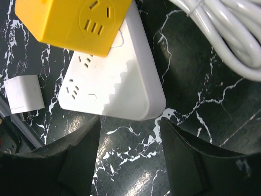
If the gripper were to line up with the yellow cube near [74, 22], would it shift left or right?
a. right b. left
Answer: b
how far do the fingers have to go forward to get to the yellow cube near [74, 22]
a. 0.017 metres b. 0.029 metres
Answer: b
